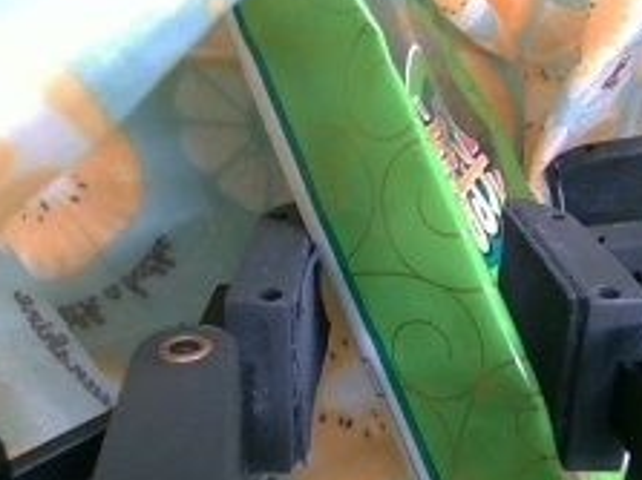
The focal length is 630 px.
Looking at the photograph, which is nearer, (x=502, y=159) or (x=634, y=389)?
(x=634, y=389)

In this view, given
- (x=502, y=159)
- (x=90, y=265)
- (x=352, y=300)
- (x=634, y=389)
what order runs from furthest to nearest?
1. (x=502, y=159)
2. (x=90, y=265)
3. (x=352, y=300)
4. (x=634, y=389)

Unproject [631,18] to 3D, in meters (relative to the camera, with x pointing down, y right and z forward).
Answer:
(-0.051, 0.072, 0.139)

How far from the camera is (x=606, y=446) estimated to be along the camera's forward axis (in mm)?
75

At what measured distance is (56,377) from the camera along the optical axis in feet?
0.349

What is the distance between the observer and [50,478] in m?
0.065

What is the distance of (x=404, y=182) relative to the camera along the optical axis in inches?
3.38

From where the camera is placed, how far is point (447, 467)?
3.39 inches

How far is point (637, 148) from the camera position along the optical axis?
0.151 metres

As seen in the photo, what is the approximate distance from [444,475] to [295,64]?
6.2cm

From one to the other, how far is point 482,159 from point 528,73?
54 mm

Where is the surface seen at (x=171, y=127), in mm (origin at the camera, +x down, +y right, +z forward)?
(-24, -32, 138)

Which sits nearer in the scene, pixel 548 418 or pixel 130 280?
pixel 548 418

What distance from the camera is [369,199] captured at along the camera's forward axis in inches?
3.45

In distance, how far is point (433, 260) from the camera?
0.085 meters

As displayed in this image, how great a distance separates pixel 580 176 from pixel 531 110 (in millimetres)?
23

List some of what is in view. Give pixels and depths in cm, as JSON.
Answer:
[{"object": "packet", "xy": [410, 240], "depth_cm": 8.6}]

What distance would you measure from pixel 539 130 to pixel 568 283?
0.098 metres
